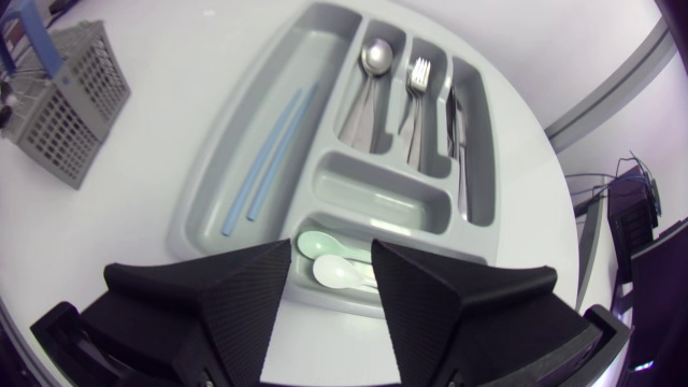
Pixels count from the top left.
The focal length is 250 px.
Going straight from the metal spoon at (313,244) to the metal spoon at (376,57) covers 25 cm.
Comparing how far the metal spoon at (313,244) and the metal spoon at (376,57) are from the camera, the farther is the metal spoon at (376,57).
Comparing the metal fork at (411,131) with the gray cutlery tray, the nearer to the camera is the gray cutlery tray.
